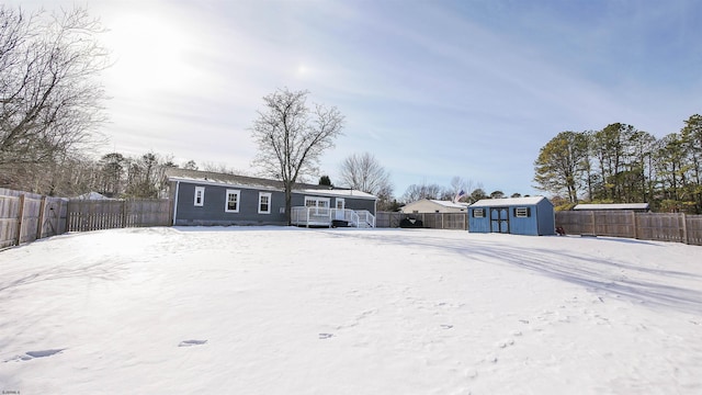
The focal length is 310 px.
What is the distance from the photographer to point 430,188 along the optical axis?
6688 centimetres

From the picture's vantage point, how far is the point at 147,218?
16.9 m

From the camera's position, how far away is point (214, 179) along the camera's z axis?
20.2m

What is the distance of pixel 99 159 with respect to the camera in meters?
10.3

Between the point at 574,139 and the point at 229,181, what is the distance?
1171 inches

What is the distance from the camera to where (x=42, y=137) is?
7.39 metres

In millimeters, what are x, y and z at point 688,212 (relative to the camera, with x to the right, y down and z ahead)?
(26328, 1156, 24234)

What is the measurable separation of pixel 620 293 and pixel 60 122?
12948 mm

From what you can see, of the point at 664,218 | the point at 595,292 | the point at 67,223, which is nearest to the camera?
the point at 595,292

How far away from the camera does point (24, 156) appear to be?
7215 mm

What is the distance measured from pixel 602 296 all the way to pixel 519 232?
15.5m

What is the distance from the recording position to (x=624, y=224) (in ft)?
60.1

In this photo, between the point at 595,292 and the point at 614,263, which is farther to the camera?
the point at 614,263

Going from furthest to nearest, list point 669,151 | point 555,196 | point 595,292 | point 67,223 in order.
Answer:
point 555,196
point 669,151
point 67,223
point 595,292

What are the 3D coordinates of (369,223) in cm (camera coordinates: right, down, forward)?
(142, 202, 2436)

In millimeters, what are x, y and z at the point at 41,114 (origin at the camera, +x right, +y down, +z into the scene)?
(-7287, -1947, 7301)

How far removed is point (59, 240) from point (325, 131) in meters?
16.8

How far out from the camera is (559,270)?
780 centimetres

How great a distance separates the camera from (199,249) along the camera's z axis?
28.5 ft

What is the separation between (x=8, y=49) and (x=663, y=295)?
14.0 meters

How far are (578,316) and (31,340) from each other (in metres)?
6.39

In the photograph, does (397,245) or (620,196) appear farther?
(620,196)

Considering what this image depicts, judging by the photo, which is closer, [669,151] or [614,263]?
[614,263]
